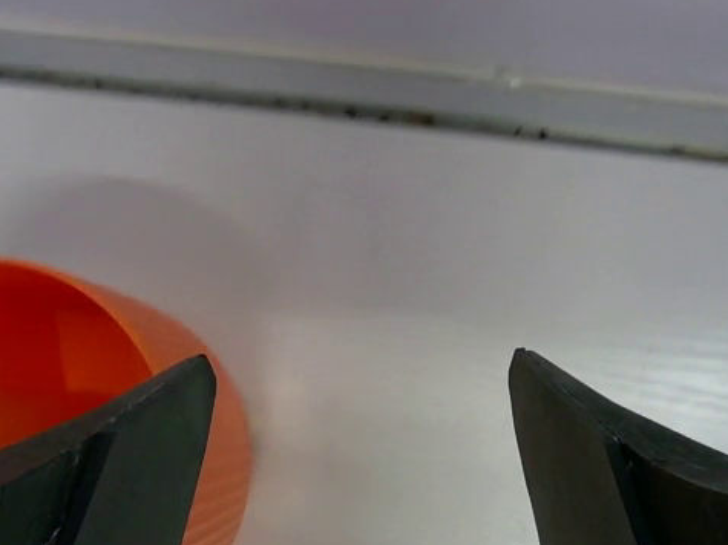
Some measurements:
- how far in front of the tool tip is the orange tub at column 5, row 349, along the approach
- I'd say 5.2 centimeters.
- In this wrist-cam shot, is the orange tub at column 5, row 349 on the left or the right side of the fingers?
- Hmm, left.
